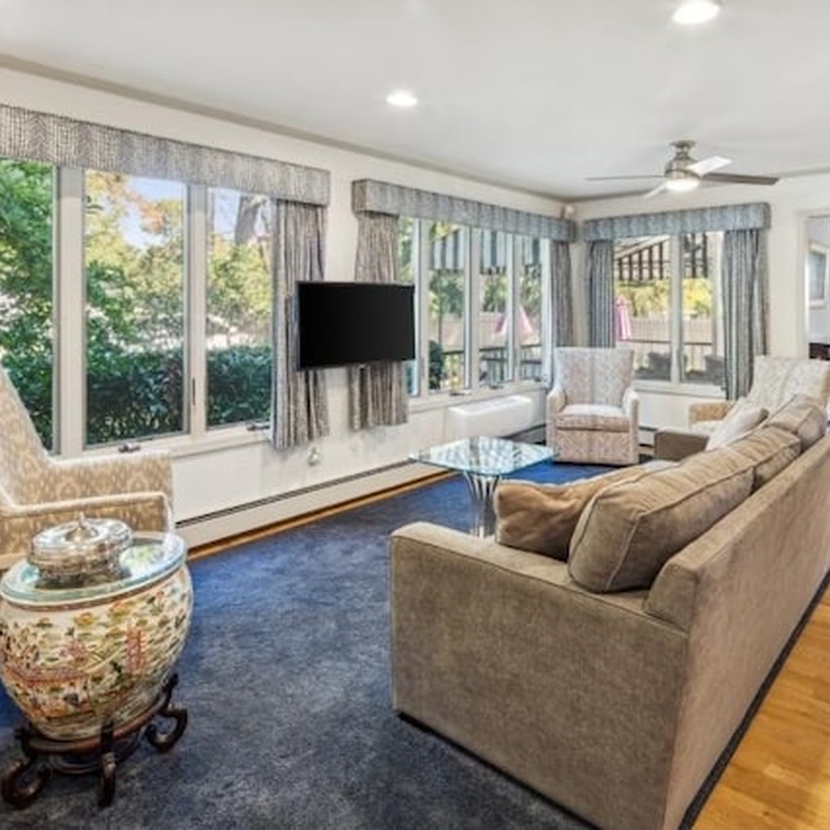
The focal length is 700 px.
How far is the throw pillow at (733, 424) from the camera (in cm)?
348.4
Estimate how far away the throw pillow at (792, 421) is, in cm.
285.7
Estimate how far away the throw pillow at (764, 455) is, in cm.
237.4
